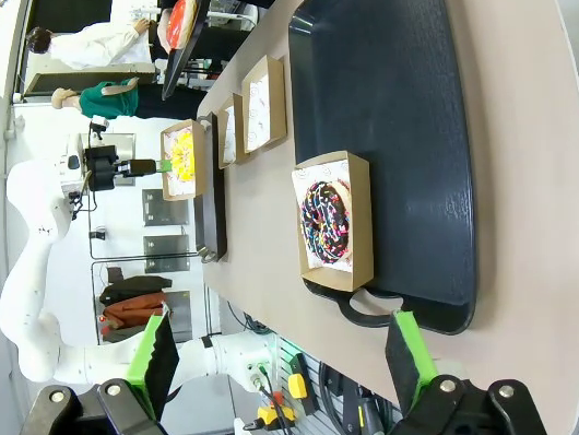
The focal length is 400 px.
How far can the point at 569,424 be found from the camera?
204 millimetres

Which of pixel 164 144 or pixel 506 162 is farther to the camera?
pixel 164 144

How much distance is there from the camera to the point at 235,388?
415.3 cm

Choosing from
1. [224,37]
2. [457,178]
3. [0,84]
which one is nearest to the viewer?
[457,178]

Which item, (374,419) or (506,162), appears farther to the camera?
(374,419)

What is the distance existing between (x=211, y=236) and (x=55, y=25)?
163.39 inches

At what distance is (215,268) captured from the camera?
1.094 metres

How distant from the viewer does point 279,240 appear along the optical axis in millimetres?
668

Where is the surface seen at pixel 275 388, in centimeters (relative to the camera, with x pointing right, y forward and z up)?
(-3.5, 104.5, -48.2)

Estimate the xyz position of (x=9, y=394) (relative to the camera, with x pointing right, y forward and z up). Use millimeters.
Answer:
(-2978, 3180, -1918)

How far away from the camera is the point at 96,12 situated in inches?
146.37

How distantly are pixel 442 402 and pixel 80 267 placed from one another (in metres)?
4.641

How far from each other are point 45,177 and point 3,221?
4.053m

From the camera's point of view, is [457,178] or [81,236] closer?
[457,178]

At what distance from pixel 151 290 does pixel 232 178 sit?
3815mm

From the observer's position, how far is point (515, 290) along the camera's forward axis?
260 mm

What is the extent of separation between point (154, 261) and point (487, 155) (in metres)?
4.457

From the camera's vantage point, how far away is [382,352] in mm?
412

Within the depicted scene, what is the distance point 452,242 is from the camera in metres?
0.315

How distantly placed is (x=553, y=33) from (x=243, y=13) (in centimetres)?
344.0

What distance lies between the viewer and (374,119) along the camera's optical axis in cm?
40.5

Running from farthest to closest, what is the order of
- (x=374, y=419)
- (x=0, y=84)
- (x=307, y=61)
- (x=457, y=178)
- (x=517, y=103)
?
(x=0, y=84) > (x=374, y=419) > (x=307, y=61) > (x=457, y=178) > (x=517, y=103)

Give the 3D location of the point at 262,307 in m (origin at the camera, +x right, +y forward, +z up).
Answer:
(-0.051, 0.753, -0.175)
